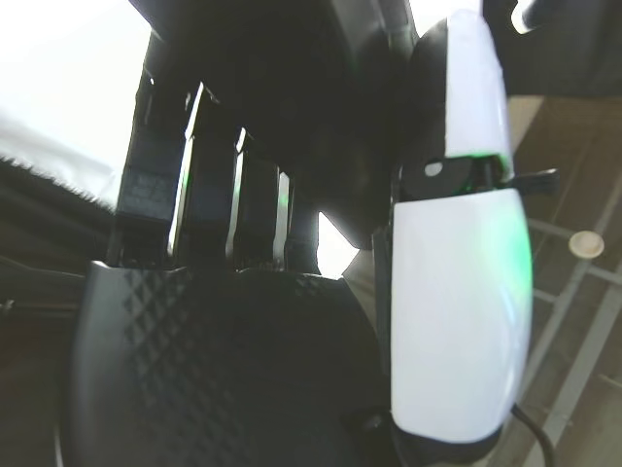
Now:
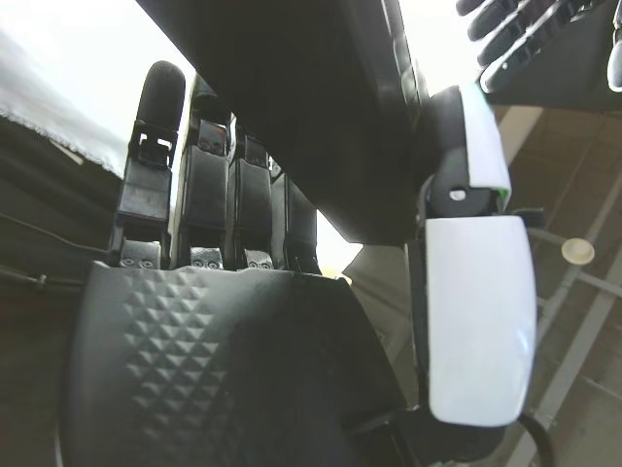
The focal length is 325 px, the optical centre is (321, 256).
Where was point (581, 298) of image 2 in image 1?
[592, 292]
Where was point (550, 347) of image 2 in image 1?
[562, 344]
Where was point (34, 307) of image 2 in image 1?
[0, 338]
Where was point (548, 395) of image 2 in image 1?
[562, 394]
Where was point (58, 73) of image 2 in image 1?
out of view
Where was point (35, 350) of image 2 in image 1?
[2, 385]
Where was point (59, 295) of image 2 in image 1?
[29, 322]
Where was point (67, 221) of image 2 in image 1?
[41, 241]
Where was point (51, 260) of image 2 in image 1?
[22, 284]
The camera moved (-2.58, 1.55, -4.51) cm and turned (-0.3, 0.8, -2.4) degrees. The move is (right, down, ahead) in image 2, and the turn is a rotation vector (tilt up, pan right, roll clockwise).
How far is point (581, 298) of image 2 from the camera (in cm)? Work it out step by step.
Match in image 1: (592, 292)
Lens distortion: too large to triangulate
Estimated depth ≈ 216.9 cm
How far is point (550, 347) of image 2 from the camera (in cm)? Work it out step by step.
Match in image 1: (562, 344)
Lens distortion: too large to triangulate
Estimated depth ≈ 213.5 cm
